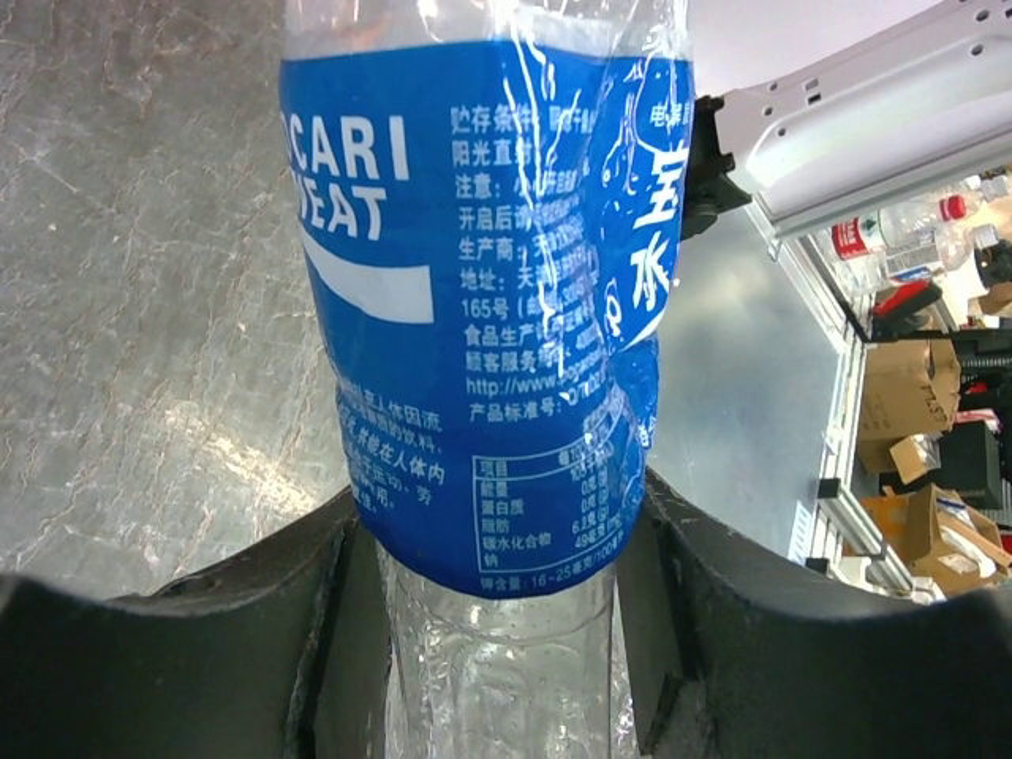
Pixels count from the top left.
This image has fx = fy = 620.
[request] To pick up the blue label at (490, 185), how wide is it across?
[reply] 4.2cm
[request] what depth is the blue label at (490, 185) at
[reply] 5.9cm
[request] Quick question, how long is the blue label at (490, 185)?
[reply] 6.0cm
